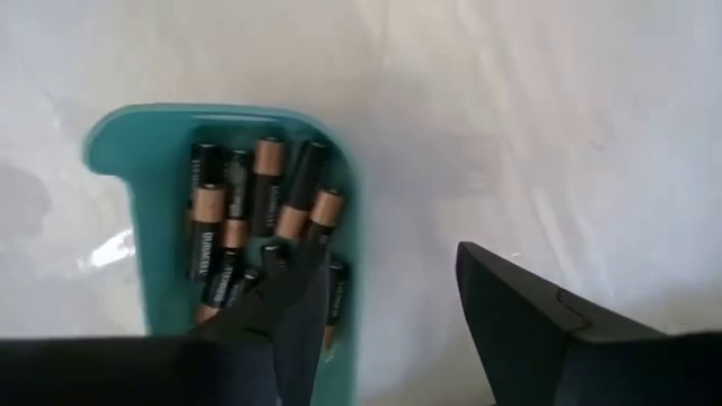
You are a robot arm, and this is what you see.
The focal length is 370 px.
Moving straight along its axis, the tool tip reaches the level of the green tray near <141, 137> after 0.05 meters.
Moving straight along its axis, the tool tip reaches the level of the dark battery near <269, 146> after 0.07 meters.
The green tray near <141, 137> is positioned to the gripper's left.
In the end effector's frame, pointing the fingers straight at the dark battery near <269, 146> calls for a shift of 0.05 meters left and 0.02 meters up.
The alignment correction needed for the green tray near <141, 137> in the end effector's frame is 0.10 meters left and 0.03 meters up.
